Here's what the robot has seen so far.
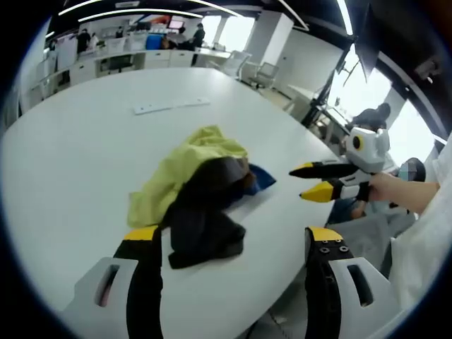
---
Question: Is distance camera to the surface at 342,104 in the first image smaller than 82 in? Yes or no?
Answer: No

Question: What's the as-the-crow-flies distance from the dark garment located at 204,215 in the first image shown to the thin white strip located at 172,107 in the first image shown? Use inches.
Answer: The estimated distance from the thin white strip located at 172,107 in the first image shown to the dark garment located at 204,215 in the first image shown is 15.8 in.

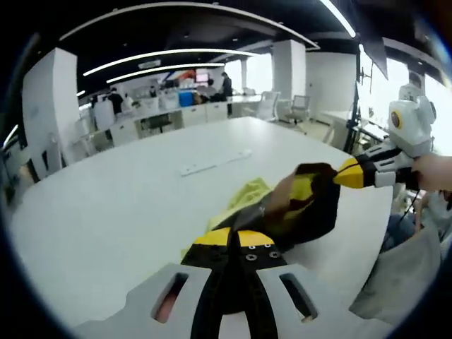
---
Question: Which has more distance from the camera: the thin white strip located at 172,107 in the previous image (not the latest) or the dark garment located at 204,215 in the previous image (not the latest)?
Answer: Comparing the thin white strip located at 172,107 in the previous image (not the latest) and the dark garment located at 204,215 in the previous image (not the latest), the more distant object is the thin white strip.

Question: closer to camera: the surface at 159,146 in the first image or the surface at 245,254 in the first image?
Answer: Between the surface at 159,146 in the first image and the surface at 245,254 in the first image, the one that comes first in depth is the surface at 245,254 in the first image.

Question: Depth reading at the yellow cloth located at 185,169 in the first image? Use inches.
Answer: The depth of the yellow cloth located at 185,169 in the first image is 9.5 in.

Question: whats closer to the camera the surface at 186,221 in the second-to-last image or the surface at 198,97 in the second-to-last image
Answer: Looking at the surface at 186,221 in the second-to-last image and the surface at 198,97 in the second-to-last image, what sits nearer the lens is the surface at 186,221 in the second-to-last image.

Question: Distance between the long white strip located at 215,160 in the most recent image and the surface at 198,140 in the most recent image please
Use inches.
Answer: The Euclidean distance from the long white strip located at 215,160 in the most recent image to the surface at 198,140 in the most recent image measures 10.4 in.

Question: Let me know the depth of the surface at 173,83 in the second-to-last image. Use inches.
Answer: The camera depth at the surface at 173,83 in the second-to-last image is 24.3 in.

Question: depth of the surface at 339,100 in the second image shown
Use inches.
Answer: The surface at 339,100 in the second image shown sits 139.5 in from the camera.

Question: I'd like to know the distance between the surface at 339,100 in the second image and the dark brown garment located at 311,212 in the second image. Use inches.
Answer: The direct distance between the surface at 339,100 in the second image and the dark brown garment located at 311,212 in the second image works out to 203.0 in.

